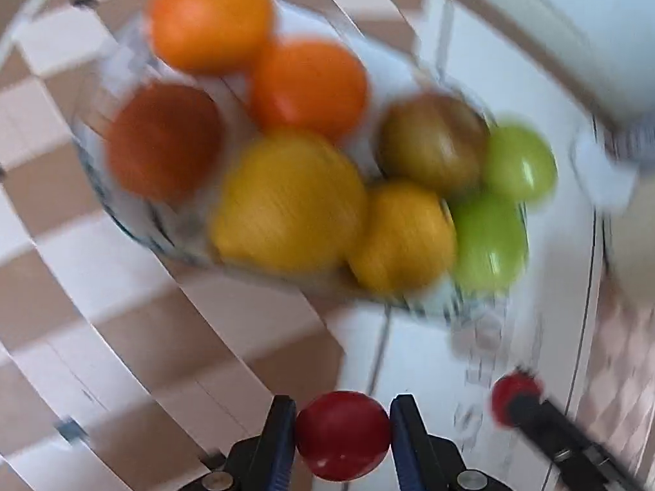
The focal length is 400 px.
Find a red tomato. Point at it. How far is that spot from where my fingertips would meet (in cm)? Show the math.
Where the fingertips would meet: pixel (340, 405), depth ≈ 13.1 cm
Red tomato: pixel (342, 433), depth ≈ 10.9 cm
Forward = object depth - fingertip depth = 10.9 - 13.1 = -2.2 cm
Right of the fingertips ≈ 0.1 cm
Down from the fingertips ≈ 0.3 cm
Total distance = √(forward² + right² + down²) = √((-2.2)² + 0.1² + 0.3²) = 2.2 cm
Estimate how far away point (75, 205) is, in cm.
16.4
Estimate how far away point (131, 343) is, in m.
0.180
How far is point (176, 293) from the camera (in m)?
0.190
